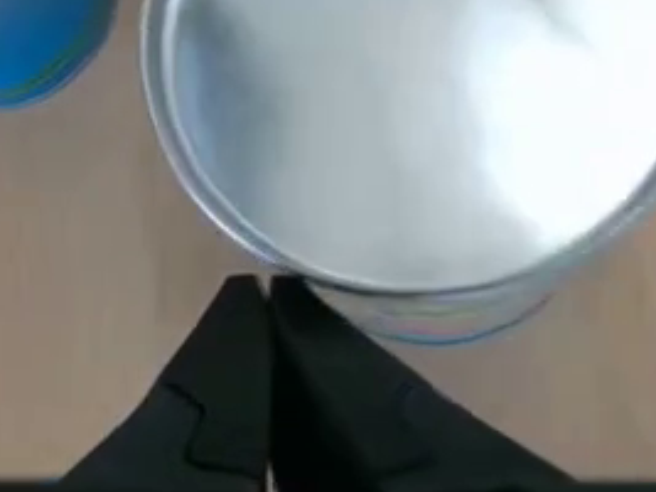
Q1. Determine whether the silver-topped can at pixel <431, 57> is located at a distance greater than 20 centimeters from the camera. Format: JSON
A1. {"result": false}

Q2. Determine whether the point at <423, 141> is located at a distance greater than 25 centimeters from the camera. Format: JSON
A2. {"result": false}

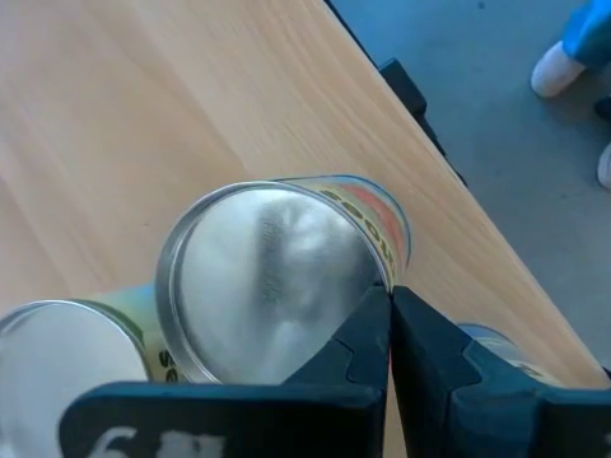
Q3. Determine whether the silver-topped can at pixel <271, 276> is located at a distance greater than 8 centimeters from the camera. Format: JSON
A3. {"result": true}

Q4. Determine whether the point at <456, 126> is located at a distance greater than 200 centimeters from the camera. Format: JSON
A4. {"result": false}

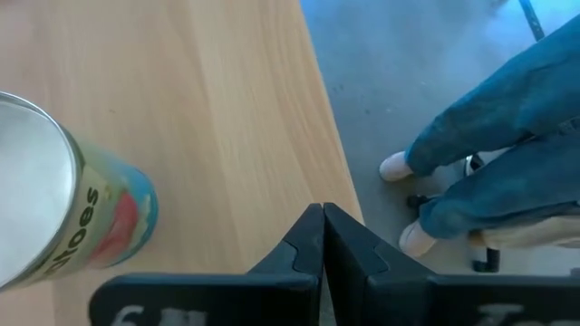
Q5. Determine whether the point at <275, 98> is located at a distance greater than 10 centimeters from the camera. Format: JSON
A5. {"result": true}

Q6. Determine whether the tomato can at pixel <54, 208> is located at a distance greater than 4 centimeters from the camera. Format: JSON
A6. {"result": true}

